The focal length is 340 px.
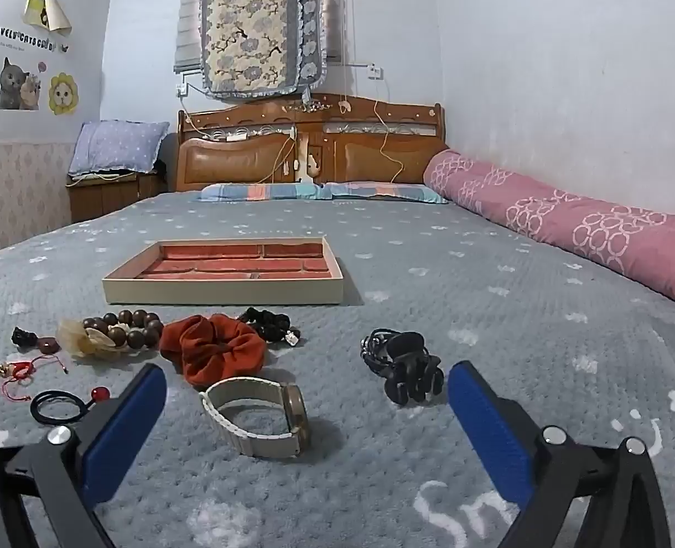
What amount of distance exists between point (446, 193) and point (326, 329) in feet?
4.998

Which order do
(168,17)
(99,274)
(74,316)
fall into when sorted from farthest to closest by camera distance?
1. (168,17)
2. (99,274)
3. (74,316)

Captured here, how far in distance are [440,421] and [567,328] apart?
0.822ft

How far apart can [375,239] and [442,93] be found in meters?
1.825

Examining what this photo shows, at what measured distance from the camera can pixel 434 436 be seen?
207 mm

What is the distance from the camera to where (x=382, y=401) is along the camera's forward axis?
9.87 inches

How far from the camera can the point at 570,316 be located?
38.0 centimetres

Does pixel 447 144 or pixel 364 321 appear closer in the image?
pixel 364 321

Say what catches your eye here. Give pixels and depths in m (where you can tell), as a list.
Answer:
- watch (258, 418): 0.224 m
- tray (220, 277)

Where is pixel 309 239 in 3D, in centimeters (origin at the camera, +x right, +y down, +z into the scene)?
(-5.3, -6.6, 64.3)

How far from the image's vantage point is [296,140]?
201.1cm

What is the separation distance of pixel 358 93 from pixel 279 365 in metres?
2.173

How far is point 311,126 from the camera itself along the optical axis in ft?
6.728

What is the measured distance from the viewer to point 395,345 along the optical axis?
268mm

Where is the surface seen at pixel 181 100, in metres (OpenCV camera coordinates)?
(-1.067, -1.214, 1.973)

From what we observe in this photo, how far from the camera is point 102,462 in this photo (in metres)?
0.057

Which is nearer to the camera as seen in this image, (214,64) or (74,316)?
(74,316)

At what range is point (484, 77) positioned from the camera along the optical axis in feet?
4.874
